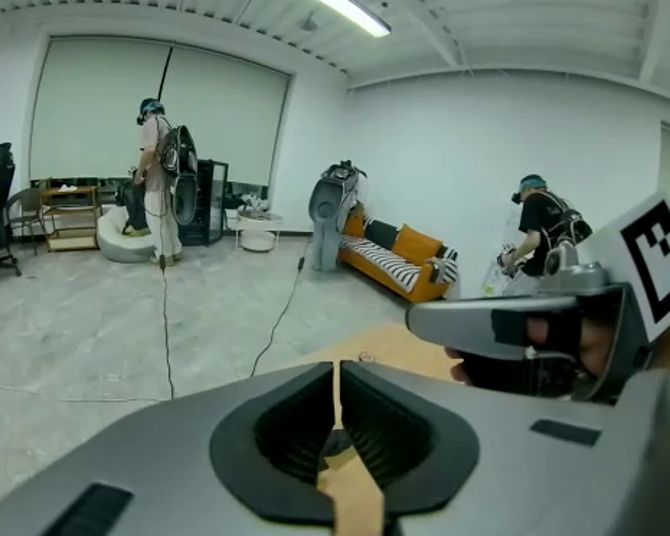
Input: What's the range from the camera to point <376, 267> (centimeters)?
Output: The depth is 219.4 cm.
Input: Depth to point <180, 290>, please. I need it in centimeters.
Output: 155.6 cm or so.
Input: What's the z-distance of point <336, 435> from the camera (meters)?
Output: Estimated at 0.445 m.
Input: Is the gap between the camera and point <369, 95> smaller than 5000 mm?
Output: yes
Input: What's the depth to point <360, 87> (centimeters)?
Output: Point <360, 87> sits about 291.7 cm away.
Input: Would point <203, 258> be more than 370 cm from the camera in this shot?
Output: no
